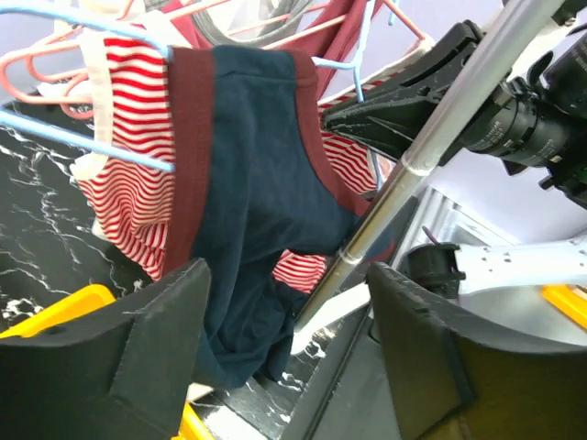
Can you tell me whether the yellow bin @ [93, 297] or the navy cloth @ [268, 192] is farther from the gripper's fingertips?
yellow bin
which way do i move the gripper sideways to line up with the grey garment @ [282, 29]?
left
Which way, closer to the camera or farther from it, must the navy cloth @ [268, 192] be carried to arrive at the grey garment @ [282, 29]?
farther
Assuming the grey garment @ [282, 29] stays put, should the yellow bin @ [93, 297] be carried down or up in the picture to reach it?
up
